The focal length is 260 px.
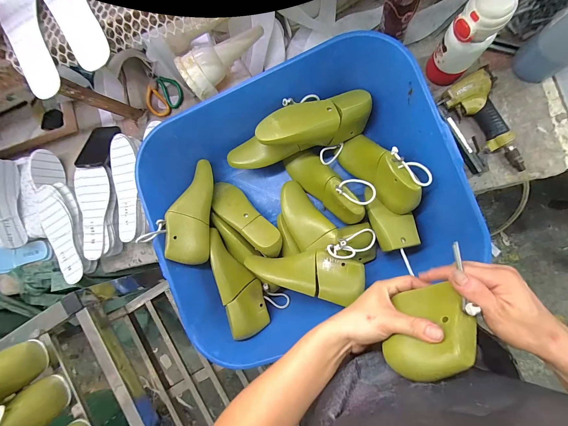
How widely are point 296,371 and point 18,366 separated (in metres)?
0.419

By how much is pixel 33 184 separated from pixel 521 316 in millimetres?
1043

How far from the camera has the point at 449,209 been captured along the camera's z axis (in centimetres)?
46.5

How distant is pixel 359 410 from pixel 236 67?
628 millimetres

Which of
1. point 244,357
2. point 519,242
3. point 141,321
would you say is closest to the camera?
point 244,357

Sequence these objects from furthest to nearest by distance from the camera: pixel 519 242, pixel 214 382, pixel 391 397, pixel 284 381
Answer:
1. pixel 519 242
2. pixel 214 382
3. pixel 284 381
4. pixel 391 397

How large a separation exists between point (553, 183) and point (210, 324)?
63.61 inches

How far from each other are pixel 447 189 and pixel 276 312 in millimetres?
427

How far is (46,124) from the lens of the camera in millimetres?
772

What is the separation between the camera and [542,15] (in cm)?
51.3

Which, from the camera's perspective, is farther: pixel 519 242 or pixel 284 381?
pixel 519 242

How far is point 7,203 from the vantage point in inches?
27.15

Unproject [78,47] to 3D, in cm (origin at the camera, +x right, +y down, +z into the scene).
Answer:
(-30.8, -24.9, 38.9)

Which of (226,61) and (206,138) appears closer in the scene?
(226,61)

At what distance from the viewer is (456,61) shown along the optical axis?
1.677 ft

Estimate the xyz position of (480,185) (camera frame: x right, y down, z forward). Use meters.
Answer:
(0.444, -0.063, 0.586)

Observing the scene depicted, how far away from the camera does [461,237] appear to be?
0.453 metres

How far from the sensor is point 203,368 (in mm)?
841

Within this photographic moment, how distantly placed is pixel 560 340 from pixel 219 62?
62.7 centimetres

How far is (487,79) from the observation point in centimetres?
54.1

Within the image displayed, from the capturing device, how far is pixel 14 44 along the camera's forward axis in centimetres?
41.0

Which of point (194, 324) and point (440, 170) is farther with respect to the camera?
point (194, 324)

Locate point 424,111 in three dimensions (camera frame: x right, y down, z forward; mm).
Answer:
(250, -180, 459)
